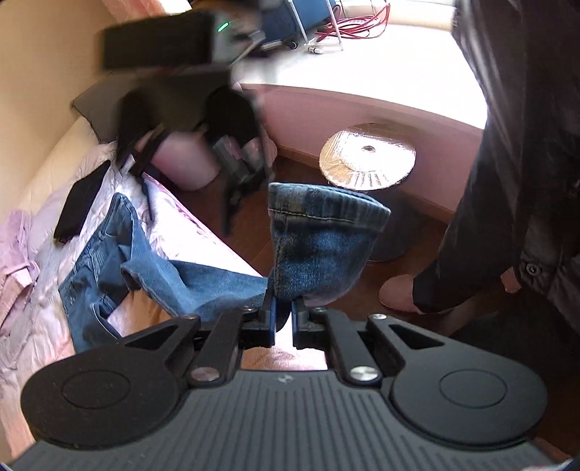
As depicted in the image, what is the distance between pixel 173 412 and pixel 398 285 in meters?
0.963

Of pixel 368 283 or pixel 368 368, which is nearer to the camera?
pixel 368 368

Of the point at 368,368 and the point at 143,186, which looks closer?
the point at 368,368

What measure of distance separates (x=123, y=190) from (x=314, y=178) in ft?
3.180

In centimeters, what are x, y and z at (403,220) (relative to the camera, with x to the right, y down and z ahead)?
(48.9, -6.0, 104.8)

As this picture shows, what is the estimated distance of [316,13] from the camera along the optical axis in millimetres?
1008

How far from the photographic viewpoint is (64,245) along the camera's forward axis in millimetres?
813

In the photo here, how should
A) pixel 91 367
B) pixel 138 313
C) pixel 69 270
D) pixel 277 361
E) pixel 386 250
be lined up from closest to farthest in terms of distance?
pixel 91 367, pixel 277 361, pixel 138 313, pixel 69 270, pixel 386 250

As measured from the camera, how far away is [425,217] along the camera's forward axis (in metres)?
1.061

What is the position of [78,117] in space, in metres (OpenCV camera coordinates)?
(-1.221, -0.691, 1.140)

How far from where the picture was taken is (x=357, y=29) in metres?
0.992

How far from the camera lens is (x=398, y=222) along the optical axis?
104.7cm

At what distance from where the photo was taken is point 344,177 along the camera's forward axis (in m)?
0.780

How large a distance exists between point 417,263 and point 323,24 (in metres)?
1.254

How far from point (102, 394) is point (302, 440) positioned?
46mm

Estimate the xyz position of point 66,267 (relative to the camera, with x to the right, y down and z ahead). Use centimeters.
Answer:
(-76.9, 11.4, 72.1)

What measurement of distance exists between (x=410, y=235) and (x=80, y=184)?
1.436 metres

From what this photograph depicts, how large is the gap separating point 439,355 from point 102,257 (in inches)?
30.83

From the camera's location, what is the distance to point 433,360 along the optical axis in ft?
0.198

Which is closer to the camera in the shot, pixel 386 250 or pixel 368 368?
pixel 368 368

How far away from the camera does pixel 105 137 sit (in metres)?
1.223

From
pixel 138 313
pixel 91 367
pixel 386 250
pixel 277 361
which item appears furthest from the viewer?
pixel 386 250

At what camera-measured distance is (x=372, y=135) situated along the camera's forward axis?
824 millimetres
